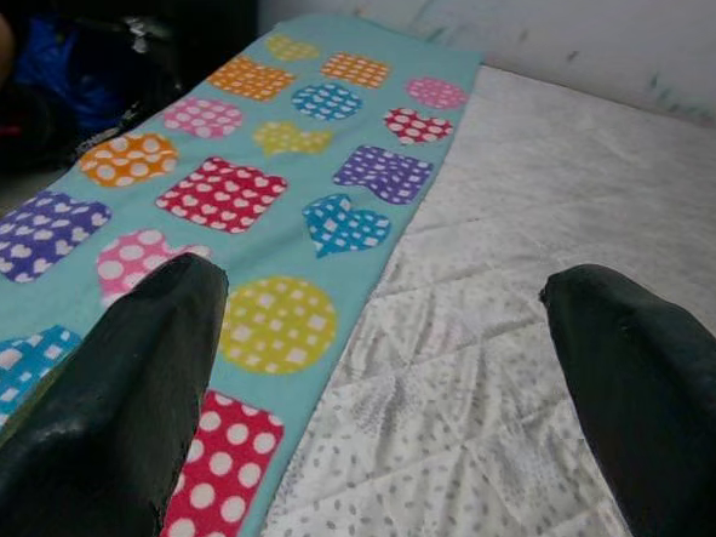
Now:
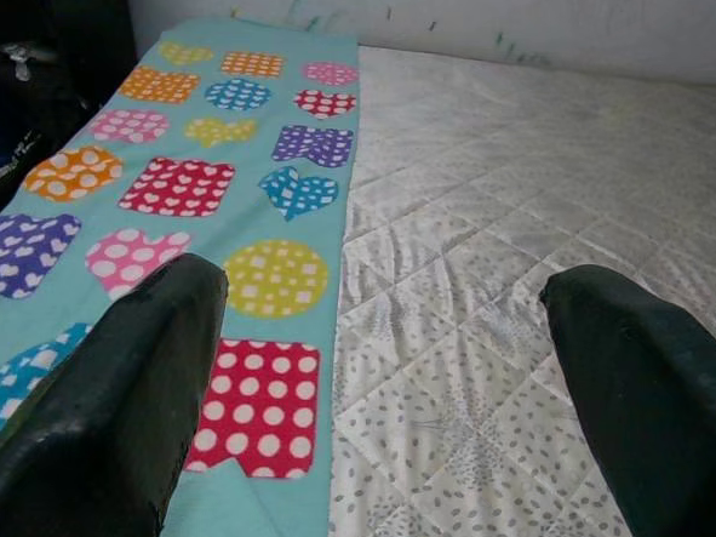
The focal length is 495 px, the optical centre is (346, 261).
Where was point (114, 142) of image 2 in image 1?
[180, 133]
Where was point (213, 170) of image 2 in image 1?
[265, 182]
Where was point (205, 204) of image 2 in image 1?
[240, 219]
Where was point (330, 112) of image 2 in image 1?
[418, 137]
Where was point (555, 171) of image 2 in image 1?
[669, 263]
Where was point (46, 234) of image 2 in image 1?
[72, 220]
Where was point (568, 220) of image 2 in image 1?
hidden
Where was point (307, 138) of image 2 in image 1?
[379, 164]
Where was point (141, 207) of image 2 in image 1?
[175, 209]
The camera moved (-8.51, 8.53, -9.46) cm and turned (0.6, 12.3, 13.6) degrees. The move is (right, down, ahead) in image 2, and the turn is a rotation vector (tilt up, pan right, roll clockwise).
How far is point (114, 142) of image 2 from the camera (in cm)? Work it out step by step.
Same point in image 1: (180, 133)
Lens distortion: small
Corrected for the turn = (180, 133) rotated by (-0.6, -12.3, -13.6) degrees = (23, 185)
Parallax in x = 23 - 114 = -91 px
Pixels from centre = 23 - 346 = -323 px
Depth = (focal length * move right - pixels from centre * move ahead) / parallax = (495 * (-8.51) - (-323) * (-9.46)) / (-91) = (-4212.45 - 3055.58) / (-91) = -7268.03 / (-91) = 79.9 cm
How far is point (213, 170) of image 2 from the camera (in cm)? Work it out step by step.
Same point in image 1: (265, 182)
Lens distortion: small
Corrected for the turn = (265, 182) rotated by (-0.6, -12.3, -13.6) degrees = (134, 218)
Parallax in x = 134 - 213 = -79 px
Pixels from centre = 134 - 346 = -212 px
Depth = (focal length * move right - pixels from centre * move ahead) / parallax = (495 * (-8.51) - (-212) * (-9.46)) / (-79) = (-4212.45 - 2005.52) / (-79) = -6217.97 / (-79) = 78.7 cm
